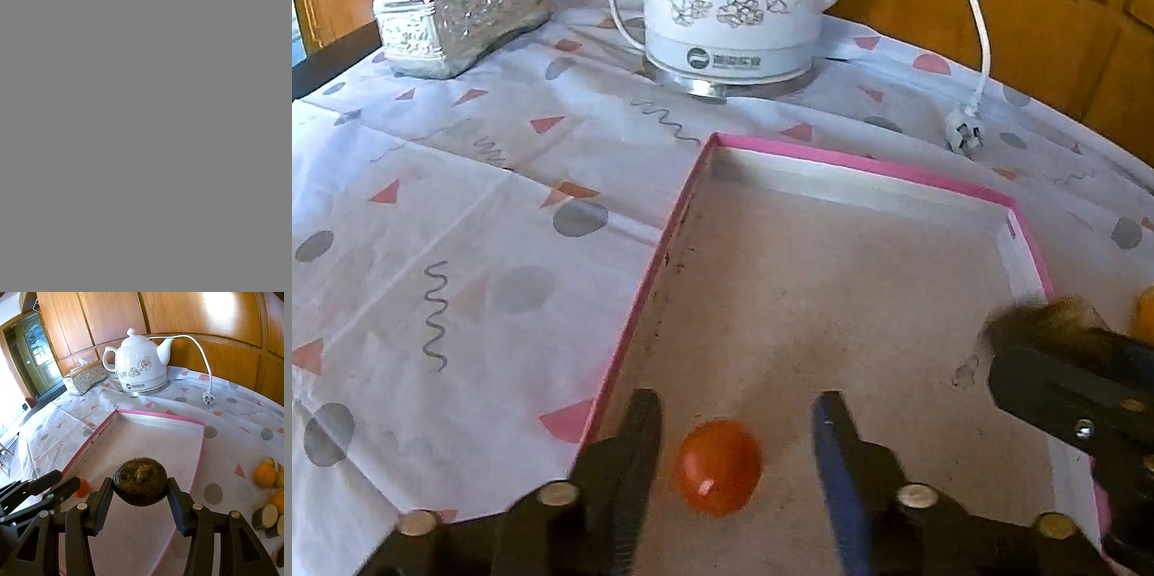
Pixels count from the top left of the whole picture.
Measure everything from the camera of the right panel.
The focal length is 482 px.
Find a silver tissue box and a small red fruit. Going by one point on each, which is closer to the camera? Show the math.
Silver tissue box: pixel (460, 6), depth ≈ 34.4 cm
Small red fruit: pixel (720, 464), depth ≈ 12.5 cm
Comparison: 12.5 < 34.4
Closer: small red fruit
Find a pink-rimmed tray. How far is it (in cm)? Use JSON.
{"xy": [865, 167], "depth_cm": 26.1}
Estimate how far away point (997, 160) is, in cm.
34.6
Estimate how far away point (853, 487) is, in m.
0.08
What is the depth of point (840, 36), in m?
0.42
